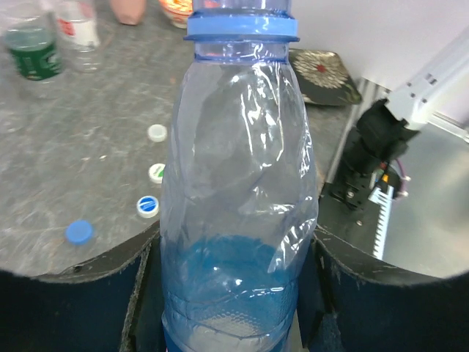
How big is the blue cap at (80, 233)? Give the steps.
Real size ≈ 3.3 cm
Edges: (70, 223), (87, 240)
Apparent size = sqrt((87 - 70)^2 + (240 - 223)^2) = 24 px
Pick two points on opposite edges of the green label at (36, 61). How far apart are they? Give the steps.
Real size ≈ 4.8 cm
Edges: (35, 51), (38, 80)
Apparent size = sqrt((38 - 35)^2 + (80 - 51)^2) = 29 px
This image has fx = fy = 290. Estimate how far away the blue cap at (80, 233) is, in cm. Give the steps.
Depth = focal length * real size / apparent size = 290 * 3.3 / 24 = 39.9 cm
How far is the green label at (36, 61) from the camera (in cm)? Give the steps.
Depth = focal length * real size / apparent size = 290 * 4.8 / 29 = 48.0 cm
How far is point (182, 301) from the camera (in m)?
0.087
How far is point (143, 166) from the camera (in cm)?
47.5
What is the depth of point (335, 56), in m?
0.733
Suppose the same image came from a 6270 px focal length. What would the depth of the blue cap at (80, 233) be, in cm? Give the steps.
Depth = focal length * real size / apparent size = 6270 * 3.3 / 24 = 862.1 cm
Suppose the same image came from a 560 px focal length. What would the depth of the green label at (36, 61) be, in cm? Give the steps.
Depth = focal length * real size / apparent size = 560 * 4.8 / 29 = 92.7 cm
